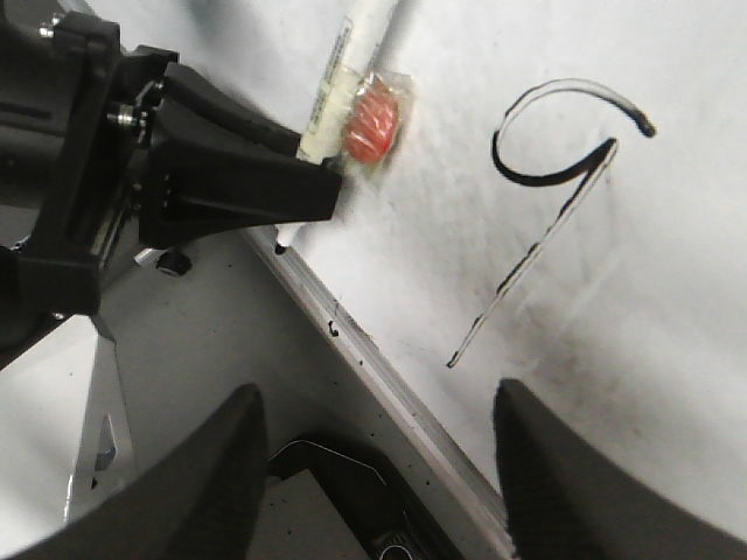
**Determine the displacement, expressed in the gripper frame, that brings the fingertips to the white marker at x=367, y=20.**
0.1 inches left, 3.2 inches up, 4.5 inches forward.

